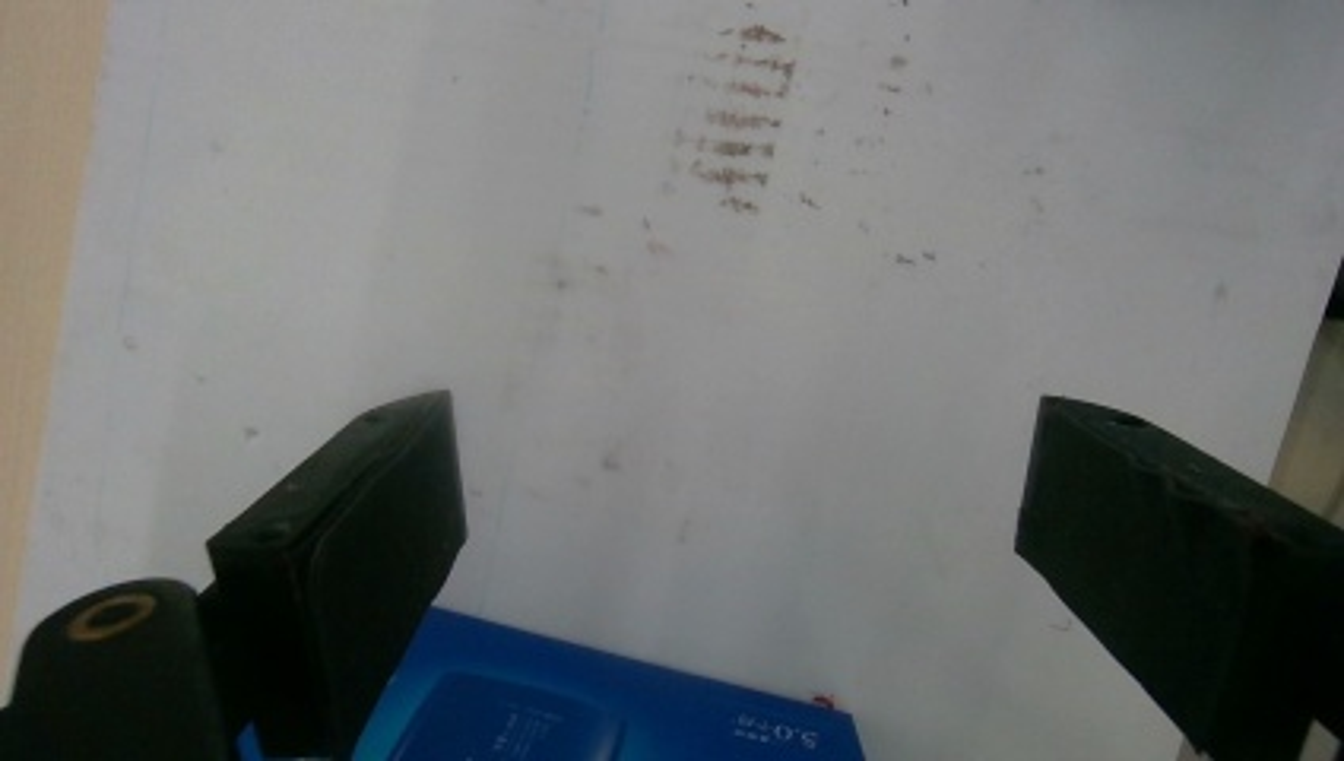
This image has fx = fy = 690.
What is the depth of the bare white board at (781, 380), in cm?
27.9
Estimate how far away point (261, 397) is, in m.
0.285
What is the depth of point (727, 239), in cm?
26.9
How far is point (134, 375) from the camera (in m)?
0.287
